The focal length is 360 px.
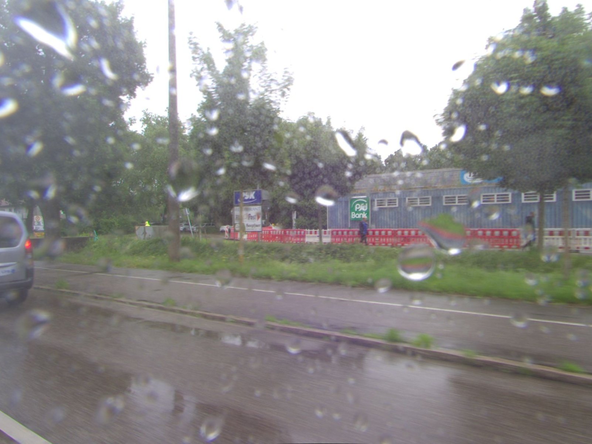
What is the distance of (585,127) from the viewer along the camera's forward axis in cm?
640

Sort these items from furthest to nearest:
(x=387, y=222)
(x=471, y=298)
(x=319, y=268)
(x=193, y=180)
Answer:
(x=387, y=222) > (x=193, y=180) > (x=319, y=268) > (x=471, y=298)

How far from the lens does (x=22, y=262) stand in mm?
7370

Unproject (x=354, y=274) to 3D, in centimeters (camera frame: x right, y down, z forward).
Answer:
(144, 124, 880)

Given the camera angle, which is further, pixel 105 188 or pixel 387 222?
pixel 387 222

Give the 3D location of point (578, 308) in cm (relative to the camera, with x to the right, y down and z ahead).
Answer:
(491, 144, 597)

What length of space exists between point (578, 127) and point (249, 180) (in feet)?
27.8

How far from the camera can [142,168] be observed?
225 ft

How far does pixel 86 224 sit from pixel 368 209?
127 ft

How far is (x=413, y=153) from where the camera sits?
75.4m

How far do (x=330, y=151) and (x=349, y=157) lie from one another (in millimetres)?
980

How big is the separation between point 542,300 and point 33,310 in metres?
9.65

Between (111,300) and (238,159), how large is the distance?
502cm

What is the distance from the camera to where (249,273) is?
10541mm

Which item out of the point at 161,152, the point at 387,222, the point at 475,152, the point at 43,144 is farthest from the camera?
the point at 161,152

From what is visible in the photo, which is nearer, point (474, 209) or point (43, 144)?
point (43, 144)

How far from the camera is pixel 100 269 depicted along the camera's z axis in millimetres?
12941

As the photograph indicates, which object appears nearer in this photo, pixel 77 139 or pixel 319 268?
pixel 319 268

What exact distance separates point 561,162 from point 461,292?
3059 mm

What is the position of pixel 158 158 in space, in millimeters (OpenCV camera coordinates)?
(-22235, -9866, 61178)

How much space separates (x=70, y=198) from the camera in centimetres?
1701

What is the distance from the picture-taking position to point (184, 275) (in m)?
10.8

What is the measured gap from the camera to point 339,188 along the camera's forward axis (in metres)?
17.8
